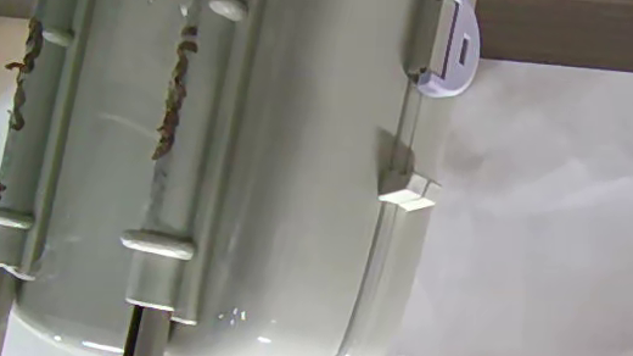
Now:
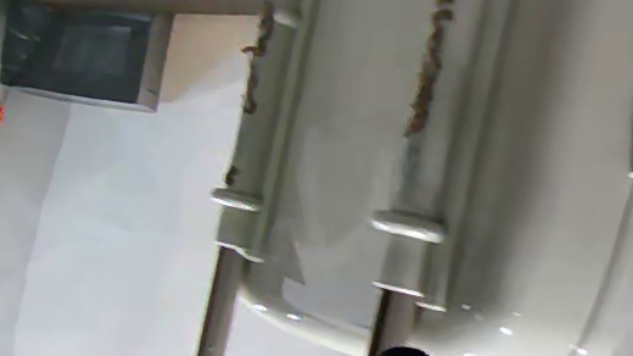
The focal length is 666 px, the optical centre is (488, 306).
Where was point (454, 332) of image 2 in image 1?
[209, 343]
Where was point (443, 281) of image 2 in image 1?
[194, 296]
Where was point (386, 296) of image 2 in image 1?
[138, 312]
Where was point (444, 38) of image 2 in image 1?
[189, 68]
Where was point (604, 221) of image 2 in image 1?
[353, 239]
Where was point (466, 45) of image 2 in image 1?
[211, 76]
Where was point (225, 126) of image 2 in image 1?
hidden
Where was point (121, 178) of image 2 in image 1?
out of view
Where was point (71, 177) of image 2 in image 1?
out of view
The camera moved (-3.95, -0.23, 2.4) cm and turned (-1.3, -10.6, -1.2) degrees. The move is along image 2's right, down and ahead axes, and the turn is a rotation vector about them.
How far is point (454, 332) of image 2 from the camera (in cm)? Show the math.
Same point in image 1: (209, 343)
Lens distortion: small
Without the rotation = (209, 343) rotated by (1.3, 10.6, 1.2) degrees = (345, 322)
Disparity in x = 345 - 454 = -109 px
Pixels from centre = 345 - 488 = -143 px
Depth = (focal length × move right - pixels from centre × move ahead) / disparity = (666 × (-3.95) - (-143) × 2.4) / (-109) = (-2630.7 - (-343.2)) / (-109) = -2287.5 / (-109) = 21.0 cm
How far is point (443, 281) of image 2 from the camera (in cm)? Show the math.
Same point in image 1: (194, 296)
Lens distortion: small
Without the rotation = (194, 296) rotated by (1.3, 10.6, 1.2) degrees = (332, 277)
Disparity in x = 332 - 443 = -111 px
Pixels from centre = 332 - 488 = -156 px
Depth = (focal length × move right - pixels from centre × move ahead) / disparity = (666 × (-3.95) - (-156) × 2.4) / (-111) = (-2630.7 - (-374.4)) / (-111) = -2256.3 / (-111) = 20.3 cm
